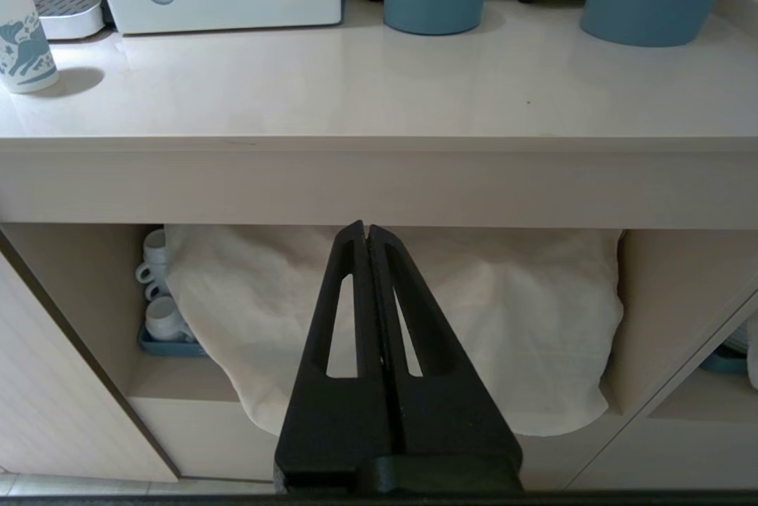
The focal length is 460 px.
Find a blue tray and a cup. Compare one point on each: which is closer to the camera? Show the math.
Blue tray: at (162, 348), depth ≈ 79.7 cm
Cup: at (0, 22), depth ≈ 41.7 cm
Compare the depths: 41.7 < 79.7
Closer: cup
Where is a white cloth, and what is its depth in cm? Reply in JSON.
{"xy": [521, 283], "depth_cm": 65.3}
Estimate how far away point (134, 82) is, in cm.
47.2
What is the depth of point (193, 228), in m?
0.744
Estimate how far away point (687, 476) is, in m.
0.843
